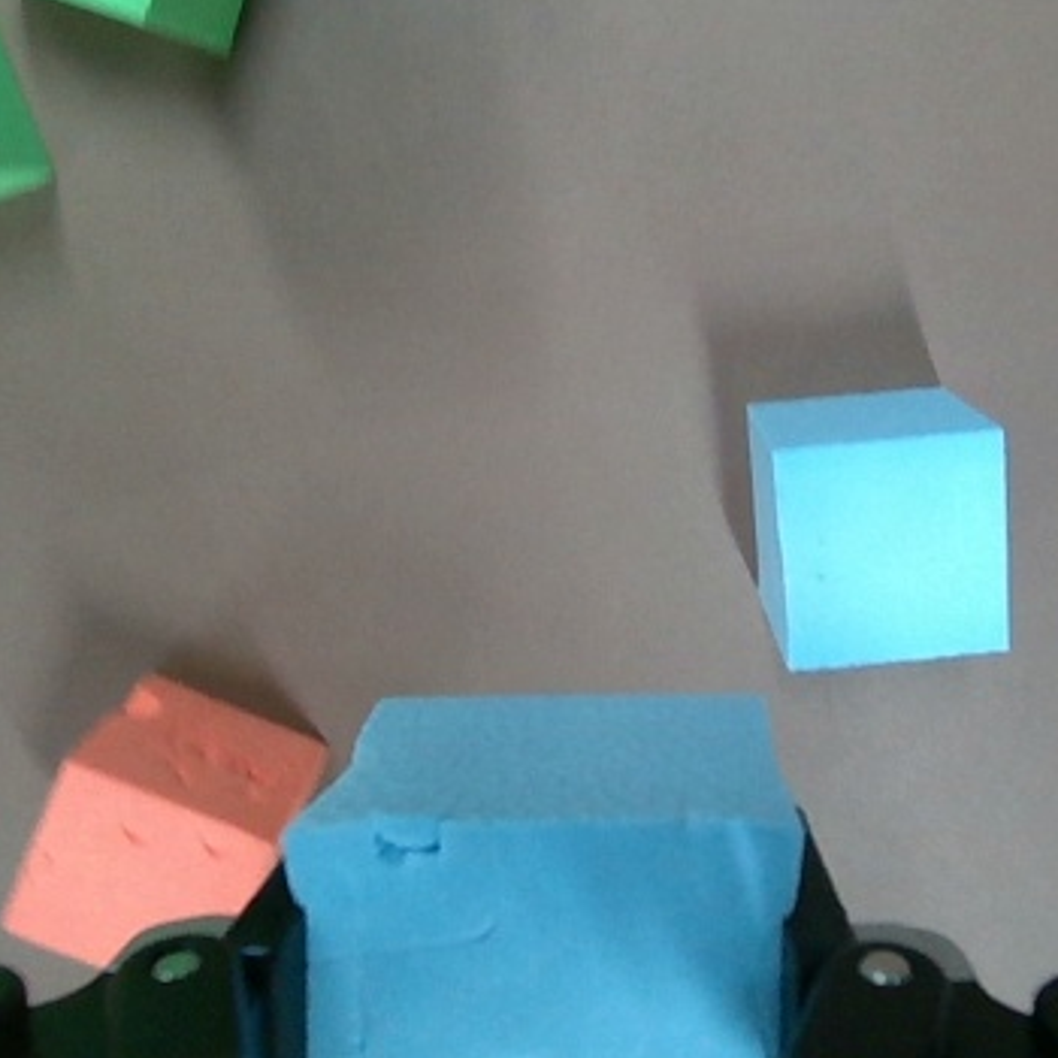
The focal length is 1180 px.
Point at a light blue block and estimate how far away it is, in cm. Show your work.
Location: (548, 887)
Endpoints: (309, 940), (781, 940)
Apparent size = 781 − 309 = 472 px
Physical size ≈ 5.0 cm
Depth = focal length × physical size ÷ apparent size = 1180 × 5.0 ÷ 472 = 12.5 cm
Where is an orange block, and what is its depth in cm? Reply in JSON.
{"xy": [164, 817], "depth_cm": 32.1}
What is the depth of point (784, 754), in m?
0.39
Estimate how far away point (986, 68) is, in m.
0.33
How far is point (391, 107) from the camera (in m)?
0.33
